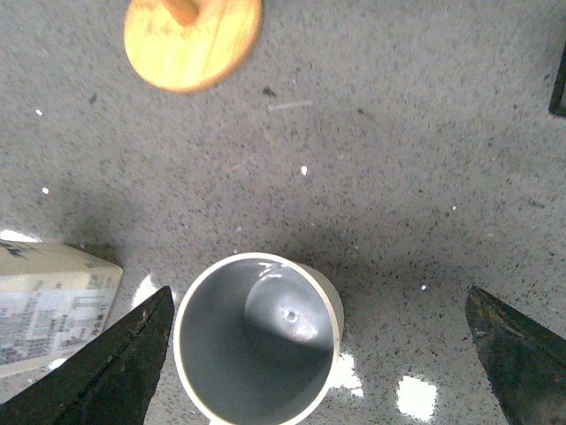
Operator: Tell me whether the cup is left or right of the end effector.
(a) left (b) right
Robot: (a) left
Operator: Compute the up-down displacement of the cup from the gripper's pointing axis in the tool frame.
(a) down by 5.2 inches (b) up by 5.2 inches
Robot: (a) down by 5.2 inches
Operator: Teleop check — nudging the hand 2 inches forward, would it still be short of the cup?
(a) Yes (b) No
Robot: (a) Yes
